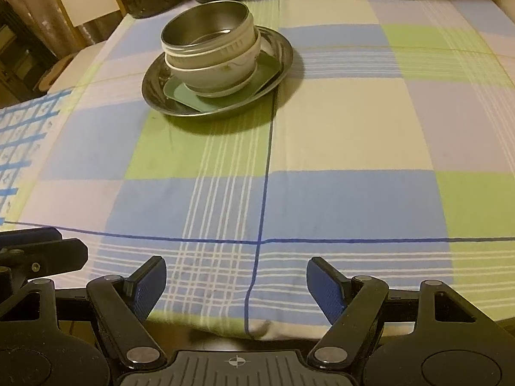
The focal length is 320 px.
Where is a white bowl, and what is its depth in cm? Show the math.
Pixel: (221, 76)
Edges: (177, 77), (256, 58)
Size in pixels = √((256 − 177)² + (77 − 58)²) = 81 px
Actual size ≈ 10.0 cm
Depth = focal length × actual size / size in pixels = 320 × 10.0 / 81 = 39.5 cm
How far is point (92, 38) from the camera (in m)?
1.801
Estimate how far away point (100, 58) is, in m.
0.600
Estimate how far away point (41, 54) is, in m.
1.942
